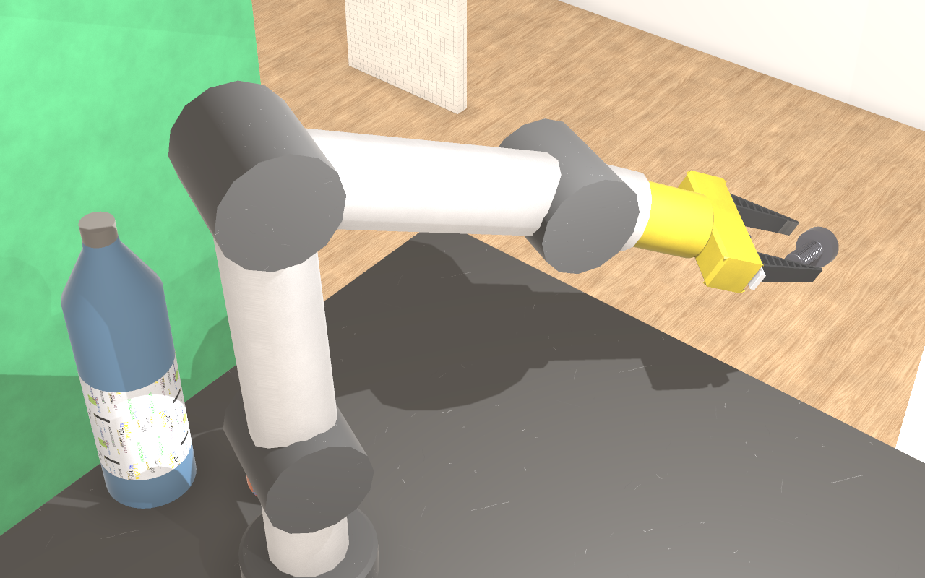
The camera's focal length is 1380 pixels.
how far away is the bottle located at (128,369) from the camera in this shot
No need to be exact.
In camera coordinates, the bottle located at (128,369) has a depth of 1.2 meters.
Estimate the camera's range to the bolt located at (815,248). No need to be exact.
From the look of it, the bolt located at (815,248) is 1.3 meters from the camera.
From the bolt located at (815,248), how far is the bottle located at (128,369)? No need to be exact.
The vector from the bolt located at (815,248) to the bottle located at (128,369) has a length of 0.6 meters.
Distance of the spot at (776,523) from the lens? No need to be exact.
The z-distance from the camera to the spot at (776,523) is 1.3 meters.
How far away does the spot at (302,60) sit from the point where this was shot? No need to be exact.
Relative to the camera, the spot at (302,60) sits at a depth of 3.4 meters.
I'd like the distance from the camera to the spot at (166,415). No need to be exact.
The spot at (166,415) has a depth from the camera of 1.3 meters.
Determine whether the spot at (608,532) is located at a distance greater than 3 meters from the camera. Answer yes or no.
No.
